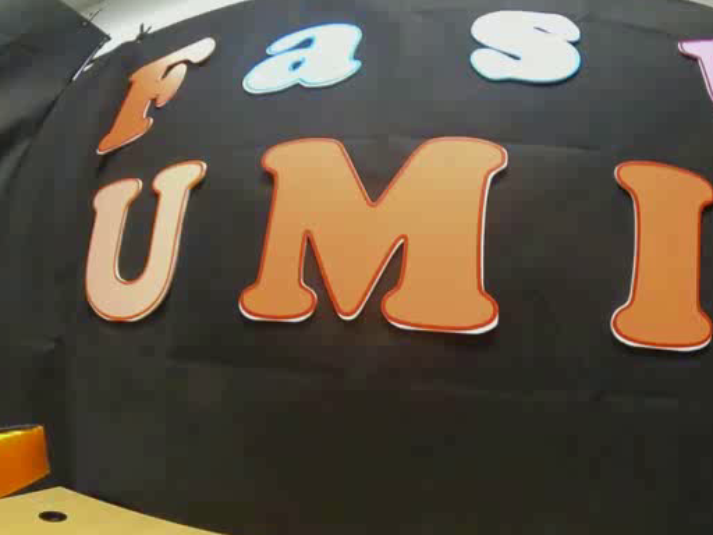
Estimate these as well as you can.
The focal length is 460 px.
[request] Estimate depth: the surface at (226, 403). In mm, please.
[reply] Approximately 571 mm
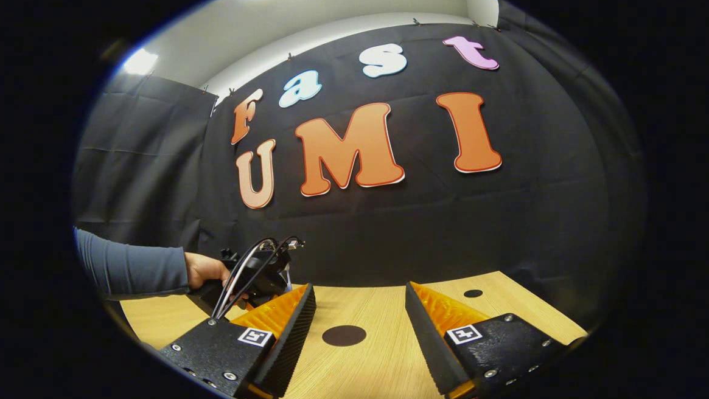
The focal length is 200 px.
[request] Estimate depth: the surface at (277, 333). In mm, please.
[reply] Approximately 74 mm
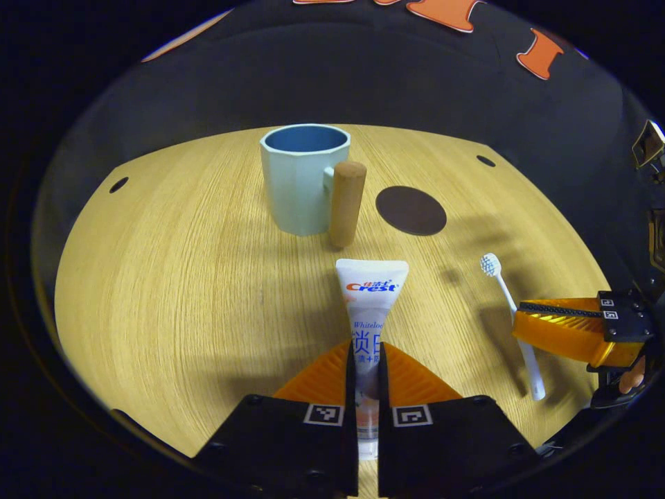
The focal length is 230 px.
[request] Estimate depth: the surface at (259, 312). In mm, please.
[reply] Approximately 191 mm
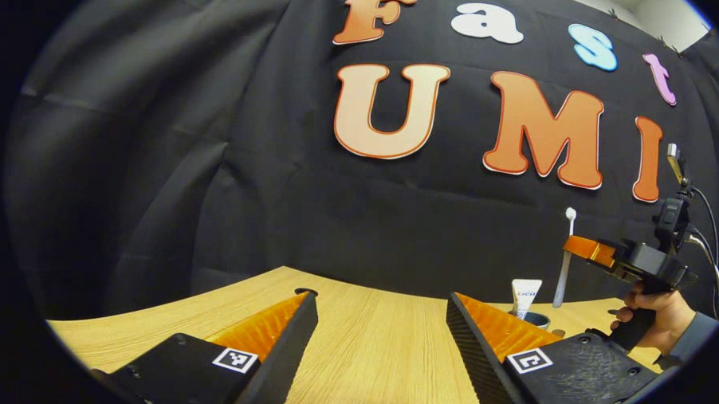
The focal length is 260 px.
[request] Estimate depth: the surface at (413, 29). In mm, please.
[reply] Approximately 652 mm
